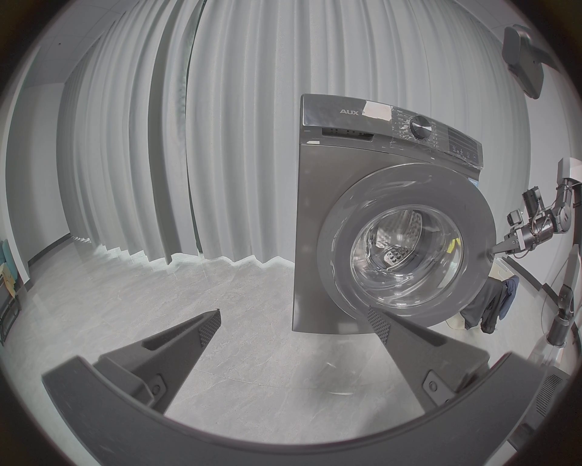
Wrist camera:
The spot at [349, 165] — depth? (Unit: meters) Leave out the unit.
0.339
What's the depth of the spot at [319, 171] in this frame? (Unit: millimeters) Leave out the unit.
355
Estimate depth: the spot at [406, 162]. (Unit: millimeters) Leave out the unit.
315
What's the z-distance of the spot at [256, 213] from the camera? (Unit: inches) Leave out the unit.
38.4
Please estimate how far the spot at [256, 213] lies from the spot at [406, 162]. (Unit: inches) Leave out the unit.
32.6
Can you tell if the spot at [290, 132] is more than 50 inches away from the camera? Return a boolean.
False
